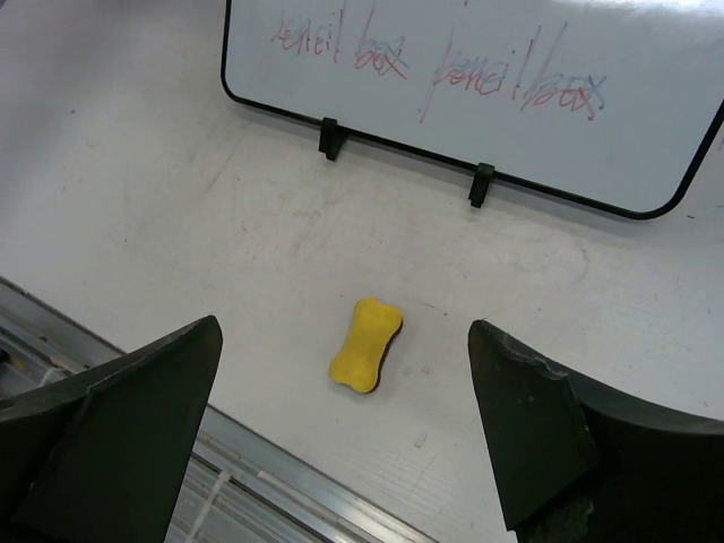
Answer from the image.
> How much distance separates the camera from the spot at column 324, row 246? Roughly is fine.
406mm.
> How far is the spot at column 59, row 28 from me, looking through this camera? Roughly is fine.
591mm.
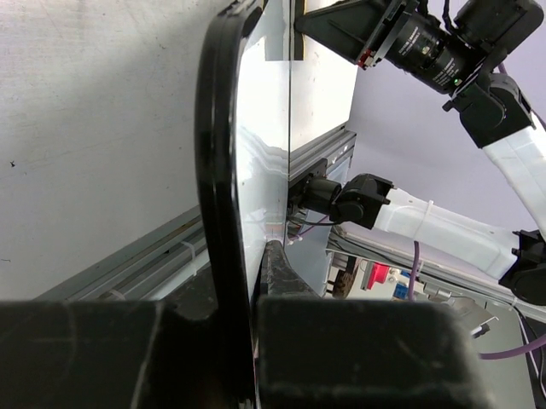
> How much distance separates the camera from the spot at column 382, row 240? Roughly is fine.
897mm.
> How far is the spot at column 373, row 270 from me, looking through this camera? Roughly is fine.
1602mm.
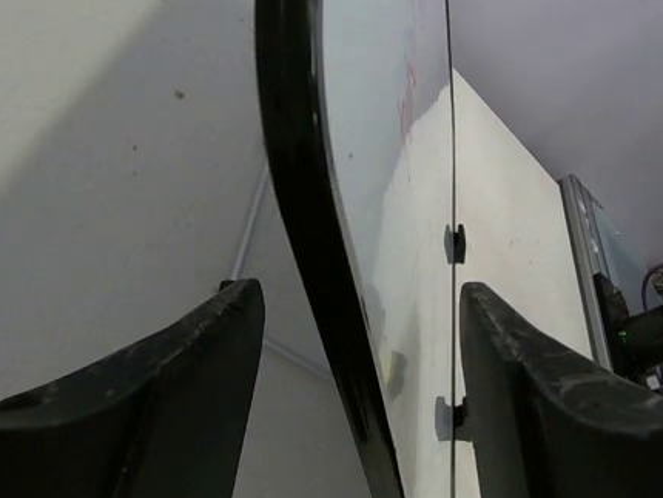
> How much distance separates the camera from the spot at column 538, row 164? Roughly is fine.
861mm.
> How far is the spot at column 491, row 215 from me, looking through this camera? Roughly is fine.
593mm.
